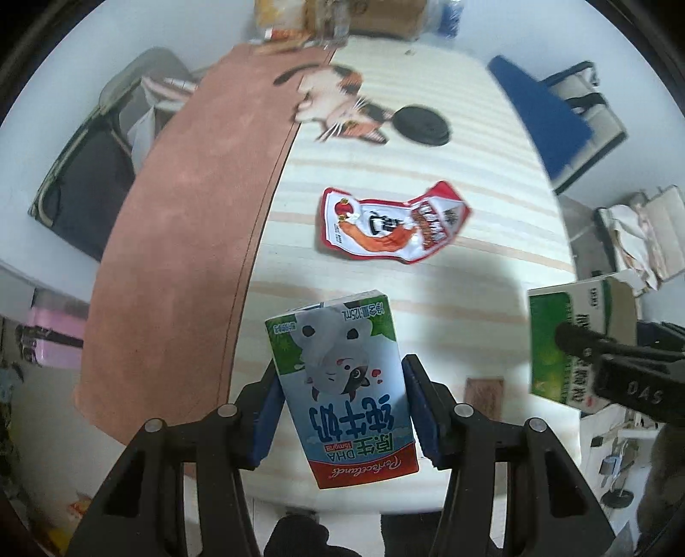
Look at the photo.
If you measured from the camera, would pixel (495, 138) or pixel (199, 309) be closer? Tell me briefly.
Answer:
Going with pixel (199, 309).
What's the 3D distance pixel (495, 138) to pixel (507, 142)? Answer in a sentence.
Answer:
That's roughly 2.6 cm.
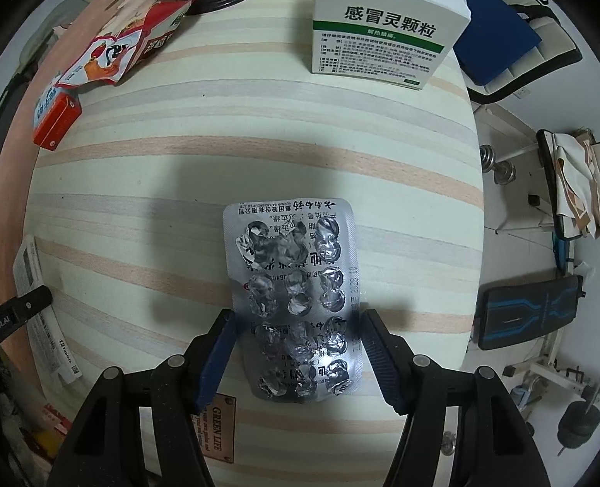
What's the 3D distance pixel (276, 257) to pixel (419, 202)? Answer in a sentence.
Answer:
That's roughly 8.5 cm.
